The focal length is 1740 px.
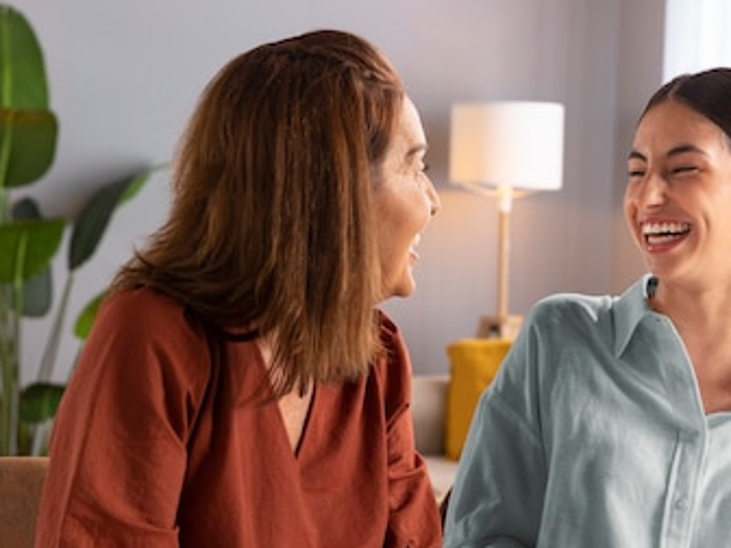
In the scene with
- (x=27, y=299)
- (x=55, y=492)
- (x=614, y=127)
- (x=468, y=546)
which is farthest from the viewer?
(x=614, y=127)

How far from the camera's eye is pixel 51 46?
559 centimetres

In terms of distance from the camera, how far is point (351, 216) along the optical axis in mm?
1440

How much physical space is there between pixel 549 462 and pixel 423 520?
0.26 metres

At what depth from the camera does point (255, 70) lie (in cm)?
143

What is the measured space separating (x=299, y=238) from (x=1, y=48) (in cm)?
381

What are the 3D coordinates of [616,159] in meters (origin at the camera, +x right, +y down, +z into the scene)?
(0.92, -0.42, 6.37)

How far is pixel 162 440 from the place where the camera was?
1.33m

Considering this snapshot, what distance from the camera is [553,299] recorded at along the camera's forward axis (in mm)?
1888

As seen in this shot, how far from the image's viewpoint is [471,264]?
20.5ft

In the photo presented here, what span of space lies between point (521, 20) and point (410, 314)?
114cm

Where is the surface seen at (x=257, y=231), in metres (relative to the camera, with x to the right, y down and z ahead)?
(-0.09, -0.03, 1.42)

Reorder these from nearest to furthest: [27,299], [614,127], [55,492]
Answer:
1. [55,492]
2. [27,299]
3. [614,127]

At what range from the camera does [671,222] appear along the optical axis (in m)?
1.86

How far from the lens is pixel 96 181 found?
566 centimetres

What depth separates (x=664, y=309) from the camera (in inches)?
74.4

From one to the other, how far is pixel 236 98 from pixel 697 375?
0.67m

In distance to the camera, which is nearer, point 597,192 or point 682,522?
point 682,522

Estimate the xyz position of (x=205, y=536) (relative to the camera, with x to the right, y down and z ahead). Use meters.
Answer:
(-0.13, 0.21, 1.39)

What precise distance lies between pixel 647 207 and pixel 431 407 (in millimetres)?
3263

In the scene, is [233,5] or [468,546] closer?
[468,546]

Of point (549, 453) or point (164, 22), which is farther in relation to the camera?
point (164, 22)

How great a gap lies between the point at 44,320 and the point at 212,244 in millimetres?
4283
